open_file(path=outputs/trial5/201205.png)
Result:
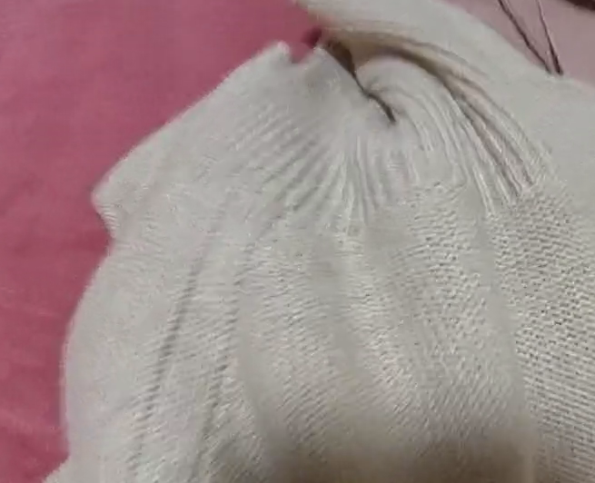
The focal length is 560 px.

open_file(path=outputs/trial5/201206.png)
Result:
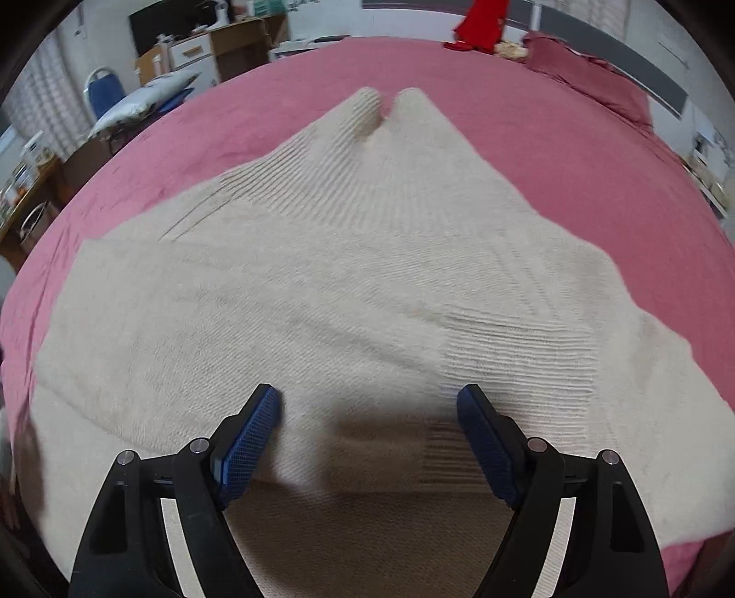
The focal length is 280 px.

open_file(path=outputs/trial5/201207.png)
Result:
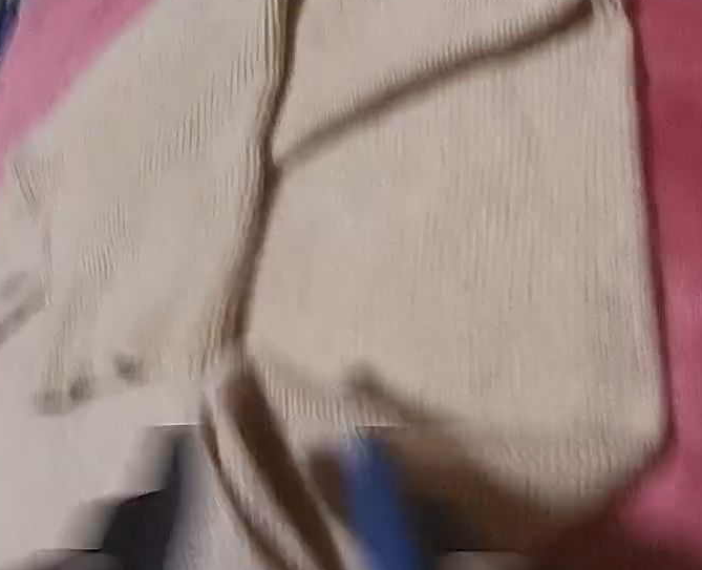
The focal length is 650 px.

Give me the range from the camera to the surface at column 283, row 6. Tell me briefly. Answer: About 28.5 centimeters.
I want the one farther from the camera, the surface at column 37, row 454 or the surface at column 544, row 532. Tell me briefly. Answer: I'd go with the surface at column 37, row 454.
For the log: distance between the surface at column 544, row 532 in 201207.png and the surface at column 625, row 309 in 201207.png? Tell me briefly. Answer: Roughly 5.7 centimeters.
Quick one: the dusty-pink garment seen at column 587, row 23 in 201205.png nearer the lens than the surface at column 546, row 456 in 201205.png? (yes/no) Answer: No
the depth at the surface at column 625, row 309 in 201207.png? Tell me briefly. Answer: Roughly 14.7 centimeters.
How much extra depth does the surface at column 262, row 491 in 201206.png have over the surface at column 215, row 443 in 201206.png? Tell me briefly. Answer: 2.7 centimeters.
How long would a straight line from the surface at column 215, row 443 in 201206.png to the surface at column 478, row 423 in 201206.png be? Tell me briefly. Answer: I'd say 9.0 centimeters.
